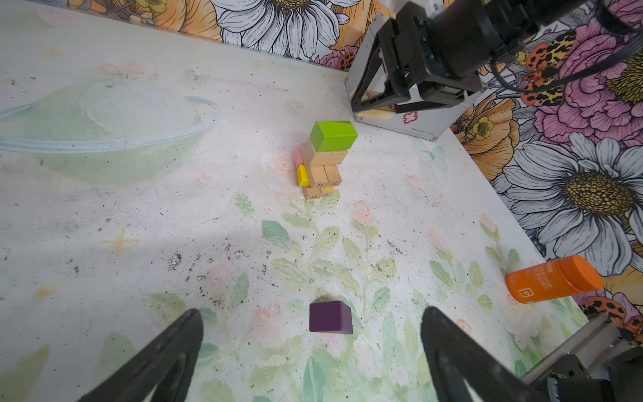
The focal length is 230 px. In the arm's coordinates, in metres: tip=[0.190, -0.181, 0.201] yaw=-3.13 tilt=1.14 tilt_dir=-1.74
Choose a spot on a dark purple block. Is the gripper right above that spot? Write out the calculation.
Dark purple block: pixel (331, 319)
Going straight down, the gripper lands at: (247, 355)
Gap right in the picture ≈ 0.087 m
Gap up in the picture ≈ 0.032 m
Picture right, in the arm's axes = (cos(yaw), sin(yaw)) = (cos(-3.13), sin(-3.13)) = (-1.000, -0.012)
Picture up, in the arm's axes = (-sin(yaw), cos(yaw)) = (0.012, -1.000)
Move = gap right × picture right + gap up × picture up = 0.087 × (-1.000, -0.012) + 0.032 × (0.012, -1.000) = (-0.087, -0.033) m
Target = tip + move = (0.190, -0.181) + (-0.087, -0.033) = (0.103, -0.214) m
Length of the move = √((-0.087)² + (-0.033)²) = 0.093 m
Lined up (within 0.02 m)? 0.093 ≥ 0.02, so no
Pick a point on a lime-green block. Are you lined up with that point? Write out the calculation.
Lime-green block: pixel (333, 136)
Going straight down, the gripper lands at: (247, 355)
Gap right in the picture ≈ 0.064 m
Gap up in the picture ≈ 0.228 m
Picture right, in the arm's axes = (cos(yaw), sin(yaw)) = (cos(-3.13), sin(-3.13)) = (-1.000, -0.012)
Picture up, in the arm's axes = (-sin(yaw), cos(yaw)) = (0.012, -1.000)
Move = gap right × picture right + gap up × picture up = 0.064 × (-1.000, -0.012) + 0.228 × (0.012, -1.000) = (-0.061, -0.229) m
Target = tip + move = (0.190, -0.181) + (-0.061, -0.229) = (0.129, -0.410) m
Length of the move = √((-0.061)² + (-0.229)²) = 0.237 m
Lined up (within 0.02 m)? 0.237 ≥ 0.02, so no
